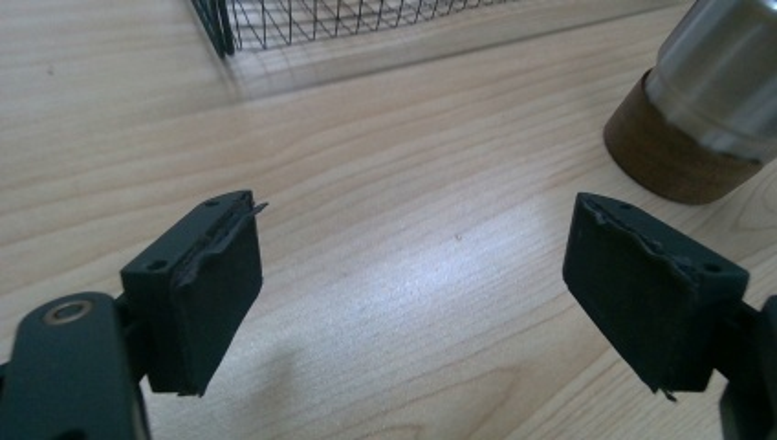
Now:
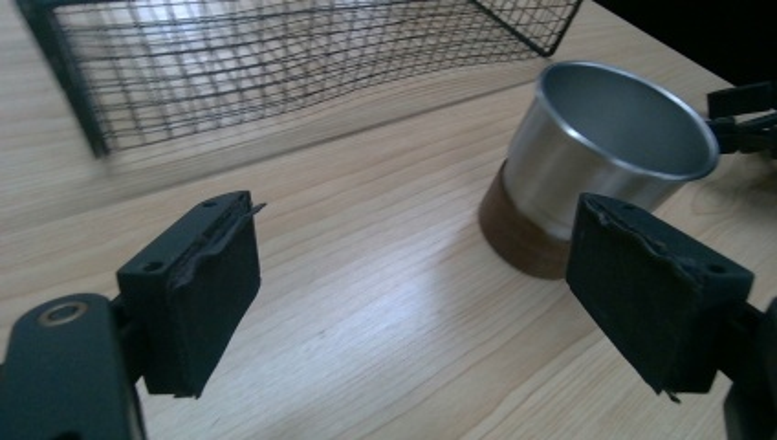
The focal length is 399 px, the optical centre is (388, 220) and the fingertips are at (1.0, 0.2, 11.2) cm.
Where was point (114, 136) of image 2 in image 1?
[239, 41]
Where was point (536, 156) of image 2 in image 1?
[712, 48]
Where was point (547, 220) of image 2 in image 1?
[707, 128]
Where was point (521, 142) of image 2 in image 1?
[690, 36]
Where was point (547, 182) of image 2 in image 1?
[720, 78]
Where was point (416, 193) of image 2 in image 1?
[537, 113]
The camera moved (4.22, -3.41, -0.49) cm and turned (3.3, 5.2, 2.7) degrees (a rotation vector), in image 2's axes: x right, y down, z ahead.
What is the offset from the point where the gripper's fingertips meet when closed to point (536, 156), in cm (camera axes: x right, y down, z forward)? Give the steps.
Same point in image 1: (712, 48)
Lens distortion: small
With the camera's turn undone = (712, 48) rotated by (-3.3, -5.2, -2.7) degrees = (643, 72)
Disparity in x = 643 - 536 = 107 px
Pixels from centre = 643 - 388 = 255 px
Depth = (focal length * move right - pixels from centre * move ahead) / disparity = (399 * 4.22 - 255 * (-0.49)) / 107 = (1683.78 - (-124.95)) / 107 = 1808.73 / 107 = 16.9 cm
Right of the camera = (x - centre x) * depth / focal length = (536 - 388) * 16.9 / 399 = 6.3 cm
Down from the camera = (y - centre y) * depth / focal length = (156 - 220) * 16.9 / 399 = -2.7 cm
From the fingertips = (right, down, depth) - fingertips = (6.3, -2.7, 16.9) - (1.0, 0.2, 11.2) = (5.3, -2.9, 5.7) cm
Between the fingers? no
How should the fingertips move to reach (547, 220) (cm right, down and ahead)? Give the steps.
Same point in image 1: (707, 128)
Lens distortion: small
With the camera's turn undone = (707, 128) rotated by (-3.3, -5.2, -2.7) degrees = (645, 144)
Disparity in x = 645 - 547 = 98 px
Pixels from centre = 645 - 388 = 257 px
Depth = (focal length * move right - pixels from centre * move ahead) / disparity = (399 * 4.22 - 257 * (-0.49)) / 98 = (1683.78 - (-125.93)) / 98 = 1809.71 / 98 = 18.5 cm
Right of the camera = (x - centre x) * depth / focal length = (547 - 388) * 18.5 / 399 = 7.4 cm
Down from the camera = (y - centre y) * depth / focal length = (220 - 220) * 18.5 / 399 = 0.0 cm
From the fingertips = (right, down, depth) - fingertips = (7.4, 0.0, 18.5) - (1.0, 0.2, 11.2) = (6.4, -0.2, 7.3) cm
Between the fingers? no
